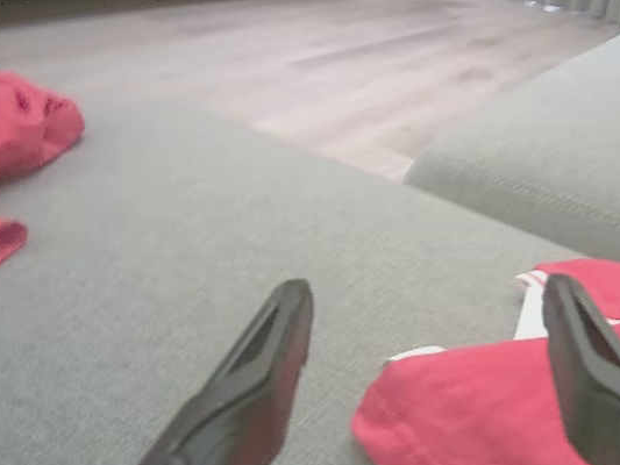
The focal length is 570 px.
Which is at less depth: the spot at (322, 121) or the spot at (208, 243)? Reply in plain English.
the spot at (208, 243)
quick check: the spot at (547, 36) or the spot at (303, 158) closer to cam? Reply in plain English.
Should be the spot at (303, 158).
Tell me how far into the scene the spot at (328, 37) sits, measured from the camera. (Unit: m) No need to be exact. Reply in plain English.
It's about 2.3 metres away.
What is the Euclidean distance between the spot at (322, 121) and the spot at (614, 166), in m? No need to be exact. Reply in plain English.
Roughly 1.1 metres.
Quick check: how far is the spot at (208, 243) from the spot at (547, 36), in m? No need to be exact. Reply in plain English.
They're about 2.8 metres apart.
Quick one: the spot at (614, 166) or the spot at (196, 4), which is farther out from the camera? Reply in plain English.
The spot at (196, 4), I'd say.
